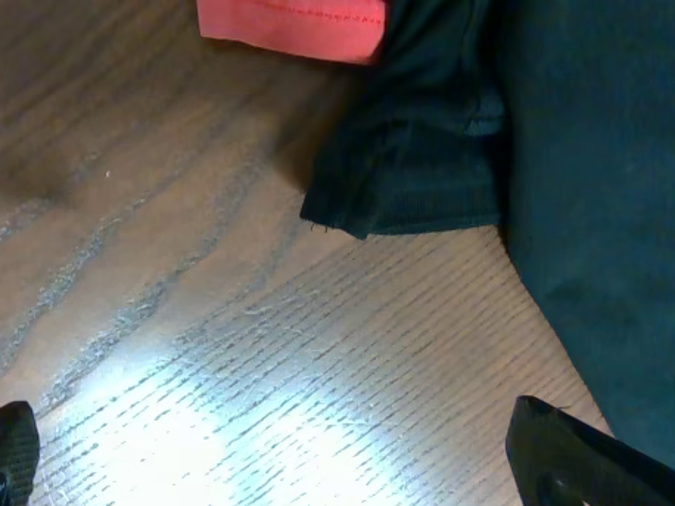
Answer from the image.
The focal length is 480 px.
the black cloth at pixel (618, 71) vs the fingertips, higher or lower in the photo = higher
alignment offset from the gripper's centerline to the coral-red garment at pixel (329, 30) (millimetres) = right 18 / up 75
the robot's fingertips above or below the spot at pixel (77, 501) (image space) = above
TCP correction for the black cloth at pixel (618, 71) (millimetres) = right 106 / up 64
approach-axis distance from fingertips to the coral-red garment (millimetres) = 85
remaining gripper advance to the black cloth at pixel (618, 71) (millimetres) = 84
